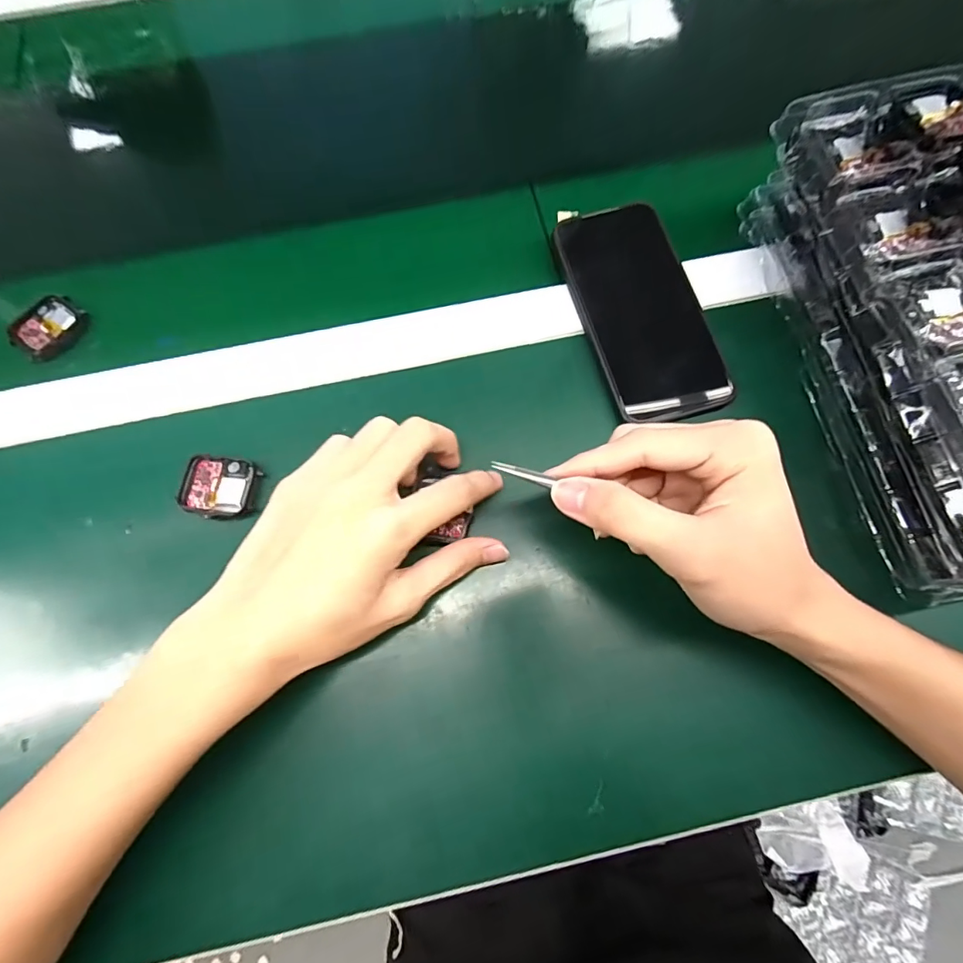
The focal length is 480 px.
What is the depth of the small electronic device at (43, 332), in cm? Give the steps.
Edge pixels: (20, 350), (77, 306)
Actual span parallel to the image plane: about 5.1 cm
Span in pixels = sqrt((77 - 20)^2 + (350 - 306)^2) = 72 px
Depth = focal length * actual span / span in pixels = 480 * 5.1 / 72 = 34.0 cm
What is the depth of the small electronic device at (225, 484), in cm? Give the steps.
Edge pixels: (179, 487), (257, 487)
Actual span parallel to the image plane: about 4.8 cm
Span in pixels = 257 - 179 = 78 px
Depth = focal length * actual span / span in pixels = 480 * 4.8 / 78 = 29.5 cm
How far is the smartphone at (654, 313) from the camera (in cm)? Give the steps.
Edge pixels: (597, 211), (684, 418)
Actual span parallel to the image plane: about 15.3 cm
Span in pixels = sqrt((684 - 597)^2 + (418 - 211)^2) = 225 px
Depth = focal length * actual span / span in pixels = 480 * 15.3 / 225 = 32.6 cm
